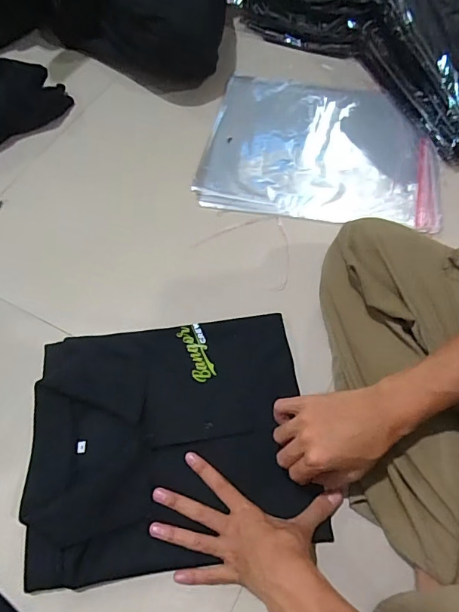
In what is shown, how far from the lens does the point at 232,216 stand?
0.698 m

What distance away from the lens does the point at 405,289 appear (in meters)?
0.483

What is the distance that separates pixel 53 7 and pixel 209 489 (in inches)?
37.73

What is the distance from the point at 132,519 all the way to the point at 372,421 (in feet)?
0.910

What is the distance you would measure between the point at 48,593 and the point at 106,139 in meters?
0.693

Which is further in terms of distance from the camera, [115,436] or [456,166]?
[456,166]

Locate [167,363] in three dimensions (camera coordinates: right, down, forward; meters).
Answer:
(-0.079, 0.073, 0.569)

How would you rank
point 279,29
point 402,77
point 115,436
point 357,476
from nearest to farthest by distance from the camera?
point 357,476 → point 115,436 → point 402,77 → point 279,29

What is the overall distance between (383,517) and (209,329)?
296mm

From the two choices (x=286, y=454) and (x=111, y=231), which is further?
(x=111, y=231)

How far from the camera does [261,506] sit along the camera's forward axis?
487 millimetres

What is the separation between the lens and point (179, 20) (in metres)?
0.878

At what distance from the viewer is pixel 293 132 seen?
78.1 centimetres

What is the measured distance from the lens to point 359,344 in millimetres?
522

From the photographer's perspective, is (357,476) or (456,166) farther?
(456,166)

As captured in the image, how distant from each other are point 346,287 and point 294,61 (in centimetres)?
60.4

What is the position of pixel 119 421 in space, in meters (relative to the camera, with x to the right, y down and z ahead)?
(-0.130, 0.137, 0.524)

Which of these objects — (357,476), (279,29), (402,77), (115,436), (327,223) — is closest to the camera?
(357,476)

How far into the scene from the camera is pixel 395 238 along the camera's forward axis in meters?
0.516

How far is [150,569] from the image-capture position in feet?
1.549

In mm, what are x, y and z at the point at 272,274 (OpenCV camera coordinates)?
(63, -45, 642)

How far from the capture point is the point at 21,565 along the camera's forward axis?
0.467m

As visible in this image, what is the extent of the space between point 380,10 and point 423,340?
2.116ft
